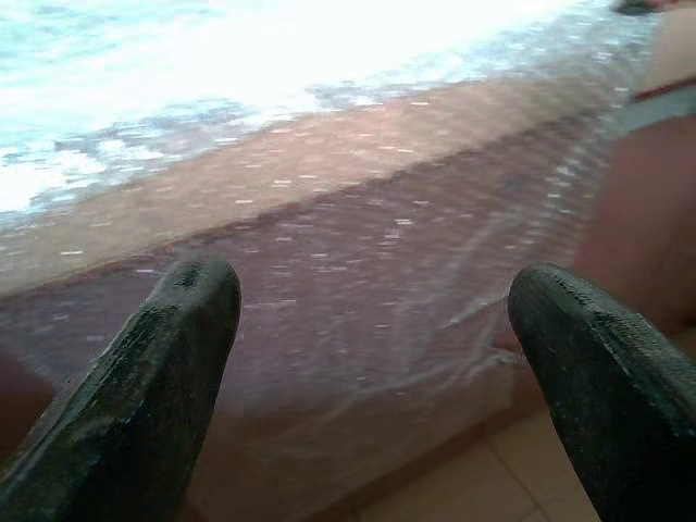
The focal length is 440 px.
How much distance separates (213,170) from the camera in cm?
24.8

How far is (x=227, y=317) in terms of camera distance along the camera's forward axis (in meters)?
0.094

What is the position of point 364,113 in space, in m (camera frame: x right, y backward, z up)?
(0.009, -0.263, 0.087)

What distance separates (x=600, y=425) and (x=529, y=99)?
279mm

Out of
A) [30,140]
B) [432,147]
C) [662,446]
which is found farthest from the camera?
[432,147]

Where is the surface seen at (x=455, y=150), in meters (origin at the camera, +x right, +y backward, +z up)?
(0.074, -0.307, 0.076)

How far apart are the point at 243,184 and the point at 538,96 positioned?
0.209 meters

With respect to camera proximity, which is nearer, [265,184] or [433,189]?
[265,184]

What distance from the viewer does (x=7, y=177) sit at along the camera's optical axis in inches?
8.11

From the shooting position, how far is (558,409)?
8.3cm

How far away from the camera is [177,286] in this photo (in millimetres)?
83

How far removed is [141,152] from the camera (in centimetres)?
22.2

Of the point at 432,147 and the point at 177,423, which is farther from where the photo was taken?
the point at 432,147

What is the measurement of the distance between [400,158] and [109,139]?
0.173 metres

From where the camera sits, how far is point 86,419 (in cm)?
5.6

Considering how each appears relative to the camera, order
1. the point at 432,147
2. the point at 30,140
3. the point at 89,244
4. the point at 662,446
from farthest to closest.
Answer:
the point at 432,147
the point at 89,244
the point at 30,140
the point at 662,446

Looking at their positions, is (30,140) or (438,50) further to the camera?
(438,50)

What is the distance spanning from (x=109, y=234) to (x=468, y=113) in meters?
0.236

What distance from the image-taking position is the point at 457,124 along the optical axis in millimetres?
292

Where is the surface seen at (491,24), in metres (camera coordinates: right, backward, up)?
(0.090, -0.278, 0.150)

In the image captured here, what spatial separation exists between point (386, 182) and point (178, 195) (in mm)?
135

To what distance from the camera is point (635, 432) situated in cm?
6.3

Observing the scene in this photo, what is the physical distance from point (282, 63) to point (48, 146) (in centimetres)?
12.4
